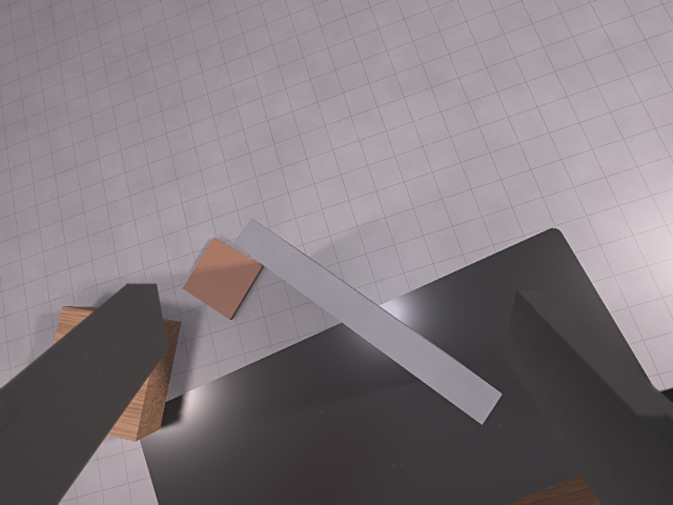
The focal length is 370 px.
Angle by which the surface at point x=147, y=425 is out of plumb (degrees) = 0
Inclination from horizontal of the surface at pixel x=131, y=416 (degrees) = 0
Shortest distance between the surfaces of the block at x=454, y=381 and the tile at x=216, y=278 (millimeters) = 43
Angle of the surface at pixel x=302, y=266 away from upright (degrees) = 90
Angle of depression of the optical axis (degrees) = 77
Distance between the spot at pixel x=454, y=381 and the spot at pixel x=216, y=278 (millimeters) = 318
